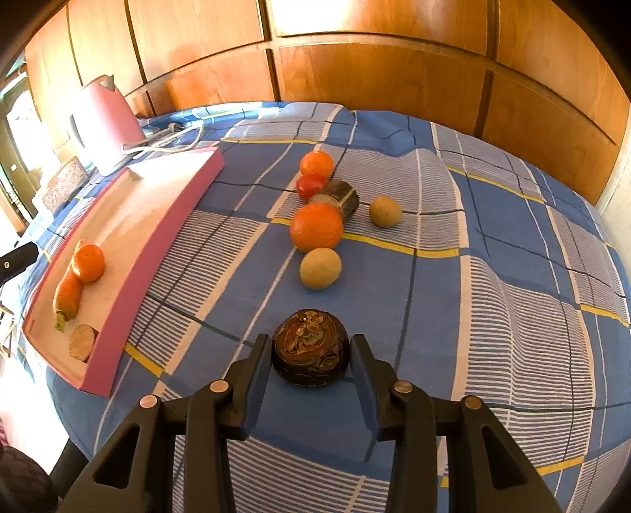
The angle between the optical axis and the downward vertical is 41 deg.
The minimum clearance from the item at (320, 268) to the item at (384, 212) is 6 cm.
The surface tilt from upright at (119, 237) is 89 deg.
